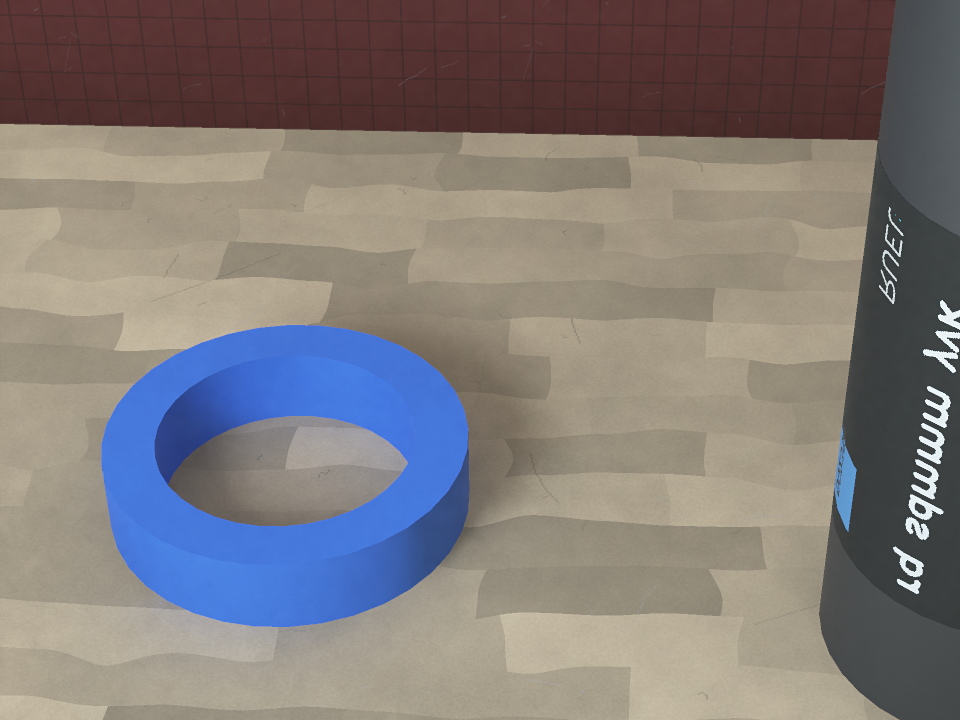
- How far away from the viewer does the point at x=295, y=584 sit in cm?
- 58.9 cm
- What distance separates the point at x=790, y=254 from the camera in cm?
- 73.4 cm
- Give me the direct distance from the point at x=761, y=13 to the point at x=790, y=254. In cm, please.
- 35.2 cm
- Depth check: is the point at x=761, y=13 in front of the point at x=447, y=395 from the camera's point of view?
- no
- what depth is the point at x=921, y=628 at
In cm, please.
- 54.7 cm
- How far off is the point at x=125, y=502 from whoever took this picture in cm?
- 60.4 cm
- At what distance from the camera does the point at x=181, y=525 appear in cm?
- 59.6 cm
